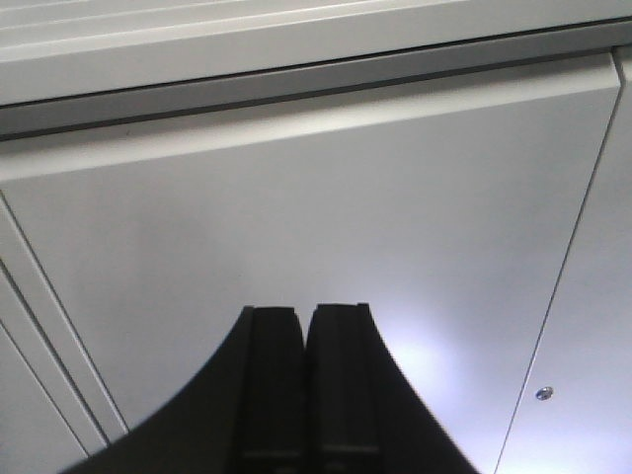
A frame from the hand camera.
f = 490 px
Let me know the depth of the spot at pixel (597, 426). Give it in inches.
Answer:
That's 25 in.
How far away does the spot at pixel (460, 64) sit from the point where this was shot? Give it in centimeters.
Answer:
31 cm, roughly.
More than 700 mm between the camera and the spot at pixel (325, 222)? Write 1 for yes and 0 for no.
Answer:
0
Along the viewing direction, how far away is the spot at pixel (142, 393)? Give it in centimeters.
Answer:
Somewhere near 44 cm.
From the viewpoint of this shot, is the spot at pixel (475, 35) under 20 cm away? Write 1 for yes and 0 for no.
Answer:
0
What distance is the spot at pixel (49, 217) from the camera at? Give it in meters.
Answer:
0.31 m from the camera.
